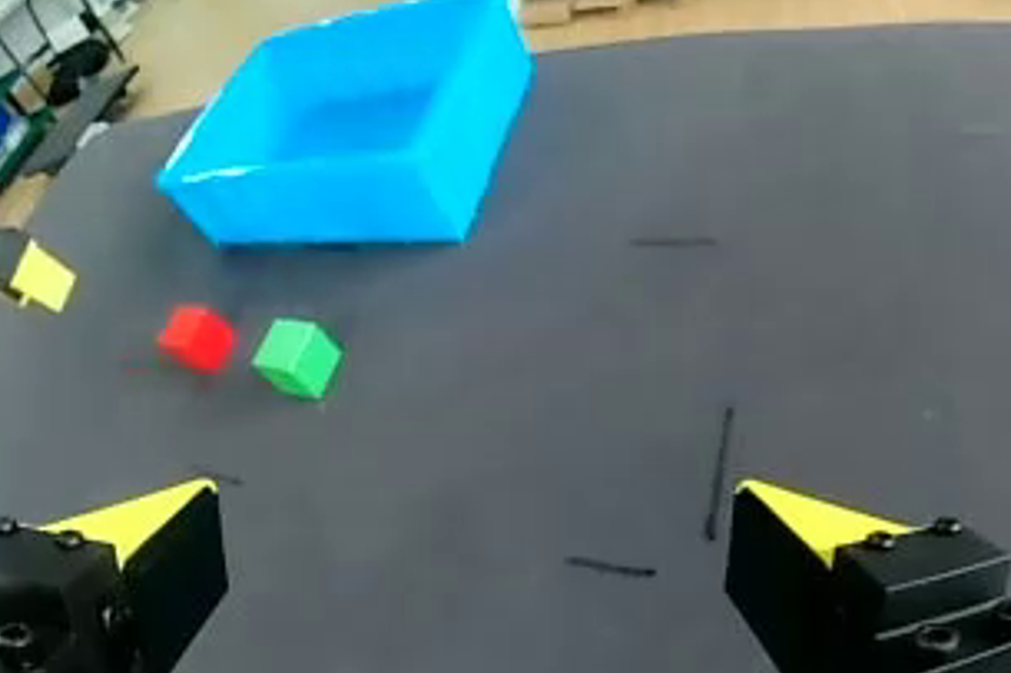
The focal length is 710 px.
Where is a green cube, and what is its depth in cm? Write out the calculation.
Position in the image: (293, 353)
Edge pixels: (263, 337), (332, 377)
Span in the image = √((332 − 263)² + (377 − 337)²) = 80 px
True span ≈ 4.3 cm
Distance = focal length × true span / span in the image = 710 × 4.3 / 80 = 38.2 cm
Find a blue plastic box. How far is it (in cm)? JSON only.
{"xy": [356, 127], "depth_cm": 52.8}
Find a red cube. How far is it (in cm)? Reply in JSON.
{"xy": [200, 339], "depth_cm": 40.1}
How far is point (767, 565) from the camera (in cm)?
9.4
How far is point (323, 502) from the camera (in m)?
0.322
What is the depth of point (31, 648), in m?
0.055
